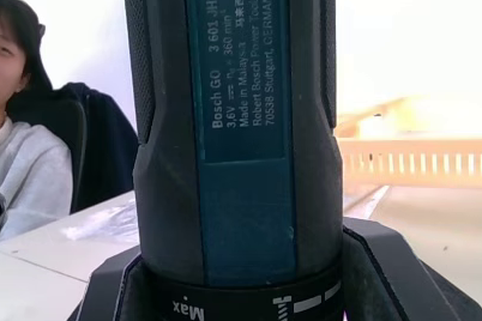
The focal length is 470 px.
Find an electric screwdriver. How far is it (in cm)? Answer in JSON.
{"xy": [230, 16], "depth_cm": 6.6}
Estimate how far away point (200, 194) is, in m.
0.073
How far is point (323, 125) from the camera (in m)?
0.073
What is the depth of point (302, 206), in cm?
7.4
